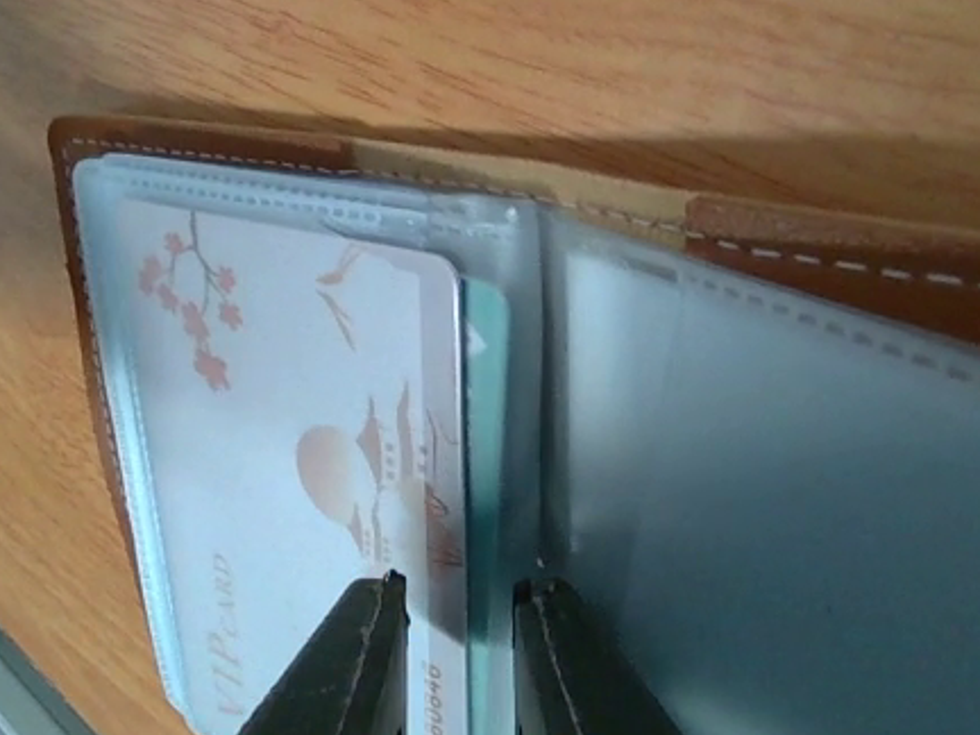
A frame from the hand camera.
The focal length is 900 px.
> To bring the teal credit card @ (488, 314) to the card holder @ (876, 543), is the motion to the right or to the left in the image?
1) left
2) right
2)
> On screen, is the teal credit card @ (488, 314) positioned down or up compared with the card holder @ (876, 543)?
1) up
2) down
1)
